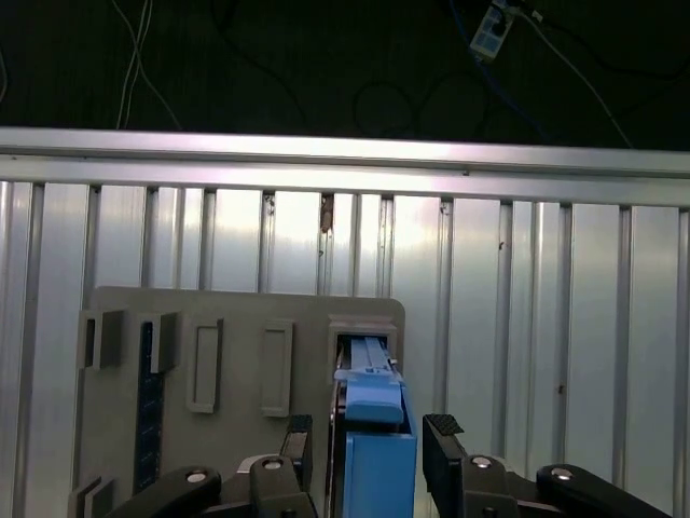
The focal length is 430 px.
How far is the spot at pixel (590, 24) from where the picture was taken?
about 112.3 centimeters
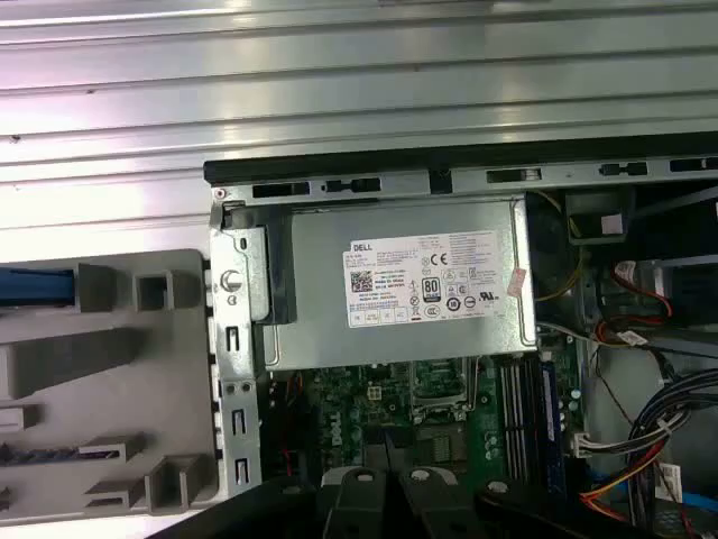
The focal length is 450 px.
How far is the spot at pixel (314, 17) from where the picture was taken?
about 38.9 centimeters
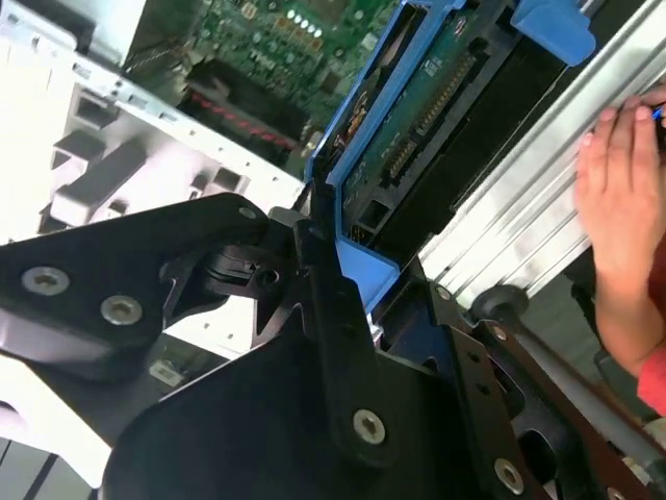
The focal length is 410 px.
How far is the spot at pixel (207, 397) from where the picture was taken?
about 6.4 centimeters
